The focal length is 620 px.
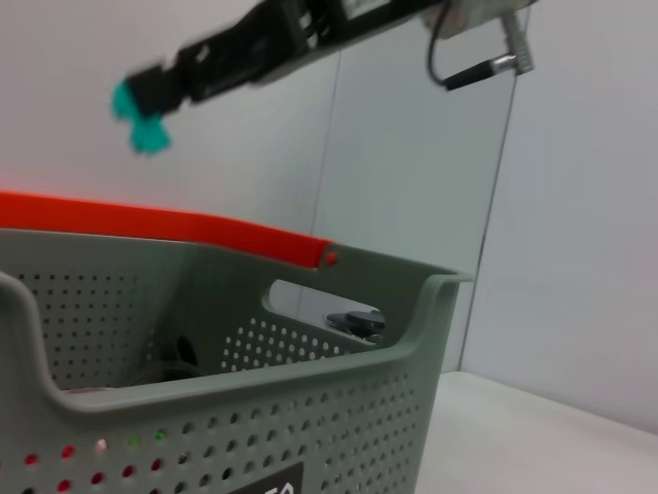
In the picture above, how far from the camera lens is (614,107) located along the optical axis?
839mm

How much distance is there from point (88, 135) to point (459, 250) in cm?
57.6

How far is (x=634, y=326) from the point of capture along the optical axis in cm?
82.5

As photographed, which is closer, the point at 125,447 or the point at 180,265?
the point at 125,447

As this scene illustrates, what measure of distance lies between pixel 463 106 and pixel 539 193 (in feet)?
0.604

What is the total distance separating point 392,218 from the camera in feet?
2.425

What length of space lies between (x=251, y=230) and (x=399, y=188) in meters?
0.291

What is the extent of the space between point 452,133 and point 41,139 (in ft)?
1.737

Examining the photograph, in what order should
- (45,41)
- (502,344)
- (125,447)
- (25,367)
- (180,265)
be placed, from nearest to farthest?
(25,367), (125,447), (45,41), (180,265), (502,344)

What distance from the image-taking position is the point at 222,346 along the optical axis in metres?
0.503

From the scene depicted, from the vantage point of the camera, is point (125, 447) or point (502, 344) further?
point (502, 344)

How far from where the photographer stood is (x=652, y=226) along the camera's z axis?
2.669 ft

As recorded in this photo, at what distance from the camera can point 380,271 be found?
423mm

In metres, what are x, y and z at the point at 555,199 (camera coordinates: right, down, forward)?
(0.326, -0.073, 0.881)

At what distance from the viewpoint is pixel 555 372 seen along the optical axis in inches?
34.64

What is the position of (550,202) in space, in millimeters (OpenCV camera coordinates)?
(320, -69, 884)

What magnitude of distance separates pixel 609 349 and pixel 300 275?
1.827 ft

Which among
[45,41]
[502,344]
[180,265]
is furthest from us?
[502,344]

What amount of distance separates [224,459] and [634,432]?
72.0cm

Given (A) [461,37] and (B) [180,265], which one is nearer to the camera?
(B) [180,265]

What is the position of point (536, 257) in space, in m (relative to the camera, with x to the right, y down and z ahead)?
(0.304, 0.010, 0.895)

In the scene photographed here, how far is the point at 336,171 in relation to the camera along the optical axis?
646mm

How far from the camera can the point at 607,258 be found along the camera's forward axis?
0.844m
